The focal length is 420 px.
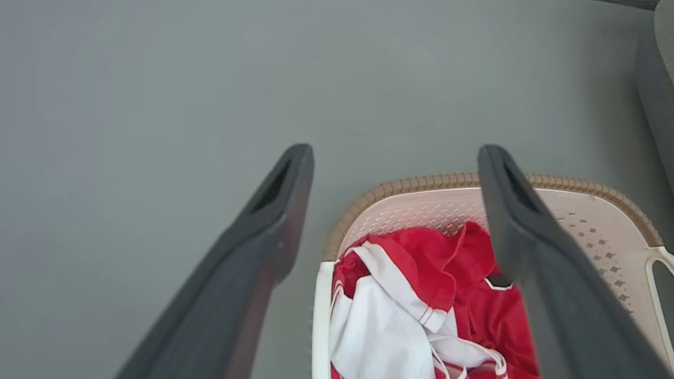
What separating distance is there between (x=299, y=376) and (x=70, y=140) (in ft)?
0.976

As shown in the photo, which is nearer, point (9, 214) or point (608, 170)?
point (9, 214)

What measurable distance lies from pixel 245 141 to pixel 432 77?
9.22 inches

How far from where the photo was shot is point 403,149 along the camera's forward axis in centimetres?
45.6

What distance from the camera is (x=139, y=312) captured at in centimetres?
37.5

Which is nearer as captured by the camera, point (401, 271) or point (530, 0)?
point (401, 271)

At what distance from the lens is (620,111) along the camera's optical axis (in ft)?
1.728

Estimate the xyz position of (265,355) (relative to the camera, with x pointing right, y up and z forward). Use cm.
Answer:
(-6.0, -14.1, 38.3)

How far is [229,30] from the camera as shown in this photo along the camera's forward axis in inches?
18.09

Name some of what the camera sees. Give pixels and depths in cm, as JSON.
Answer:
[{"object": "basket", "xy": [620, 226], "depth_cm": 33.3}]

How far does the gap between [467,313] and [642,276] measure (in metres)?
0.148

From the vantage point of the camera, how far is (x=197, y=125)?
426 mm

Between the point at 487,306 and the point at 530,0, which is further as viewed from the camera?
the point at 530,0

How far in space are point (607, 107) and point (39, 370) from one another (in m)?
0.673

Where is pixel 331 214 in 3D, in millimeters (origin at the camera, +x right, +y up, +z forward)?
(-5, -24, 425)

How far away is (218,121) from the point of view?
1.411ft

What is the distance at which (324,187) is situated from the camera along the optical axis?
43.0 cm

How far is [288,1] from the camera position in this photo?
482 mm
